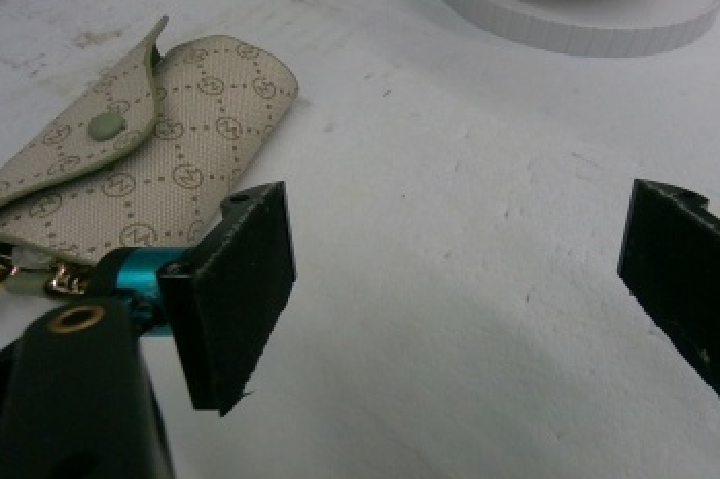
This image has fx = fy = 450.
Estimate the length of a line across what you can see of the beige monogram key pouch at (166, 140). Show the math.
Real span: about 10.0 cm
Opposite edges: (44, 254), (263, 51)
Apparent span = sqrt((263 - 44)^2 + (254 - 51)^2) = 299 px
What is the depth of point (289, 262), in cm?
10.5
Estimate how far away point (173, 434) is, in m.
0.114
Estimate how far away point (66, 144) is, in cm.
13.1
